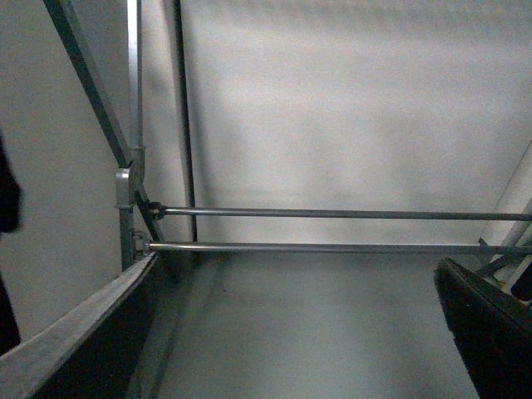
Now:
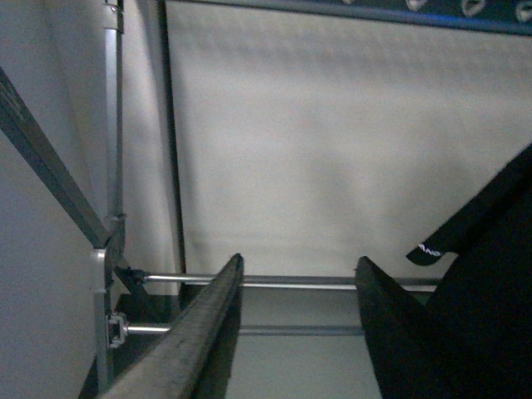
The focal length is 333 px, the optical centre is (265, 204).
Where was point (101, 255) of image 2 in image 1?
[126, 175]
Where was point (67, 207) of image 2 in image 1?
[100, 113]
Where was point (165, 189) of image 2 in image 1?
[177, 139]
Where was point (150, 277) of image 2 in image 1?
[167, 210]
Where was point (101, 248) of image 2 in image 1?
[126, 168]
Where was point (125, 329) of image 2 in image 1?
[147, 245]
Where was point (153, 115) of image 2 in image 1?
[166, 63]
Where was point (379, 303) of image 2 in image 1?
on the gripper
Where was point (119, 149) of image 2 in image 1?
[139, 81]
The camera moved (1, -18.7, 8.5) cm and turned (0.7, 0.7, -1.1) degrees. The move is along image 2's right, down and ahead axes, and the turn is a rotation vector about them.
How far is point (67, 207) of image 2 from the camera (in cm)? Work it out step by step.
In image 1: (100, 113)
Lens distortion: small
Corrected for the turn = (100, 113) rotated by (-0.7, -0.7, 1.1) degrees = (97, 114)
Shift in y = 114 - 207 = -93 px
Pixels from centre = 114 - 204 = -90 px
Depth = (focal length * move down - pixels from centre * move ahead) / shift = (333 * (-18.7) - (-90) * 8.5) / (-93) = (-6227.1 - (-765)) / (-93) = -5462.1 / (-93) = 58.7 cm
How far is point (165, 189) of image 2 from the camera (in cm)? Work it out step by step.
In image 1: (177, 139)
Lens distortion: small
Corrected for the turn = (177, 139) rotated by (-0.7, -0.7, 1.1) degrees = (174, 141)
Shift in y = 141 - 189 = -48 px
Pixels from centre = 141 - 204 = -63 px
Depth = (focal length * move down - pixels from centre * move ahead) / shift = (333 * (-18.7) - (-63) * 8.5) / (-48) = (-6227.1 - (-535.5)) / (-48) = -5691.6 / (-48) = 118.6 cm
